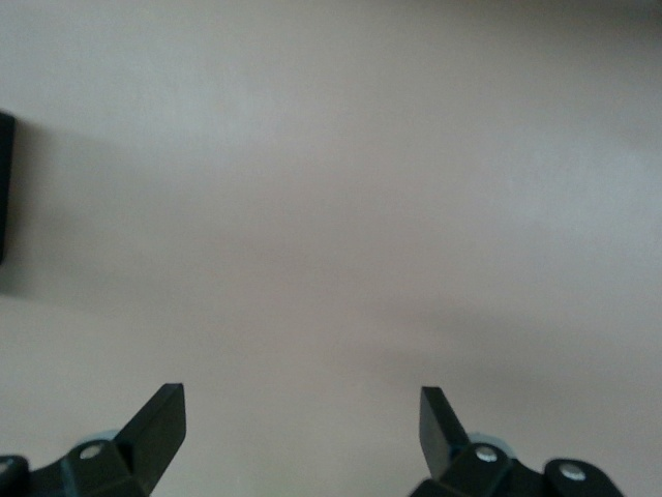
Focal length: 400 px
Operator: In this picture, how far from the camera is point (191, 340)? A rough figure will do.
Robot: About 23 in
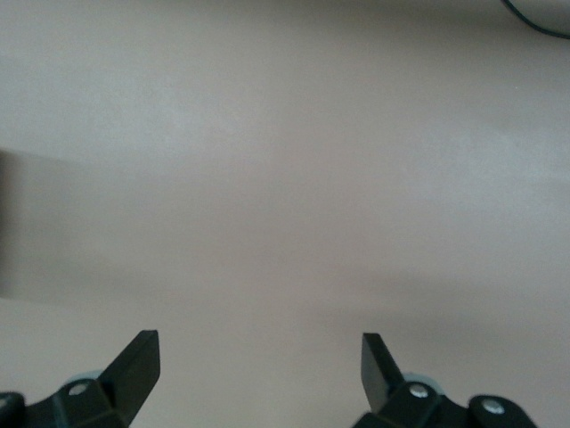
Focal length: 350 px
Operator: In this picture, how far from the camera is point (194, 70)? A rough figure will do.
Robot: About 22 in
